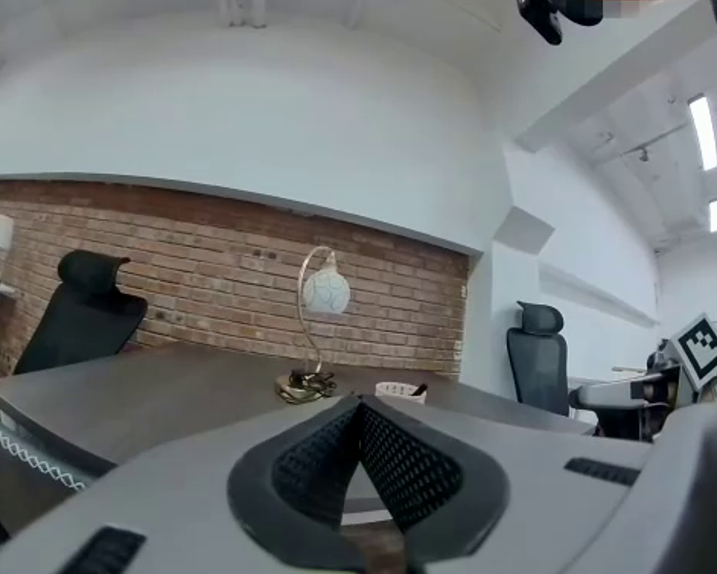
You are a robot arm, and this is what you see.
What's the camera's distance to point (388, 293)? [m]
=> I'd say 1.144 meters.
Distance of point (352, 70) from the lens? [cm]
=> Close to 111.8 centimeters.
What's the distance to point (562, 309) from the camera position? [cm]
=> Maybe 158.5 centimeters.
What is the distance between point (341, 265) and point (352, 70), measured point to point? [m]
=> The distance is about 1.270 meters.
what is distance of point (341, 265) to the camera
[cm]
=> Roughly 109.3 centimeters.
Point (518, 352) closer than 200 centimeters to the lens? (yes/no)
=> yes
